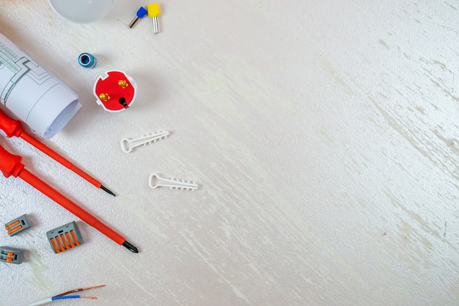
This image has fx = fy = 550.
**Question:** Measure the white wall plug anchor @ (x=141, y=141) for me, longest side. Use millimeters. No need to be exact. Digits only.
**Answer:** 41

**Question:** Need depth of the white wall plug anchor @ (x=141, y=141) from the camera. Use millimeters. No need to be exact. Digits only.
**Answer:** 457

